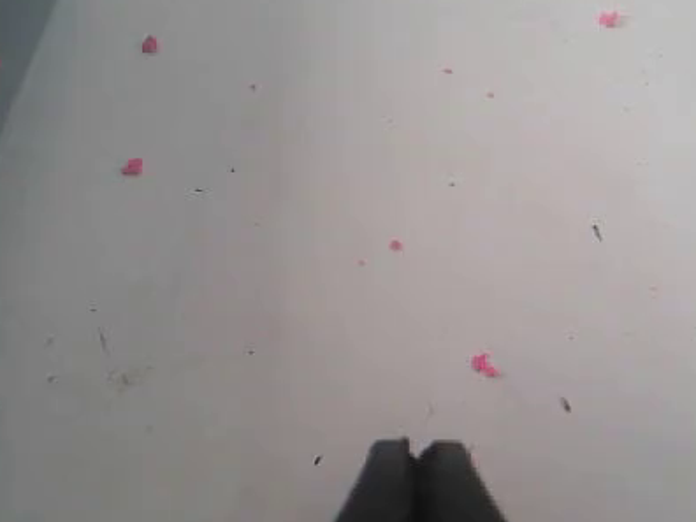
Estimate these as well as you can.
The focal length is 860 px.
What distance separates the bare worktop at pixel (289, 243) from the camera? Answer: About 29.4 centimeters.
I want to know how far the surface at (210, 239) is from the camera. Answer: Looks like 29.4 centimeters.
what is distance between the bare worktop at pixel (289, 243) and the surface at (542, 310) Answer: Best guess: 8.8 centimeters.
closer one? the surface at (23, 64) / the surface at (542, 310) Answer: The surface at (542, 310) is closest.
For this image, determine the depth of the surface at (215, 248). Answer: Estimated at 29.2 centimeters.
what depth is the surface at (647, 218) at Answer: It's 30.9 centimeters away.
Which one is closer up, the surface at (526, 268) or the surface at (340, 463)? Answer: The surface at (340, 463), it seems.
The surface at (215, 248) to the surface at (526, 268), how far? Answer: It comes to 10.5 centimeters.
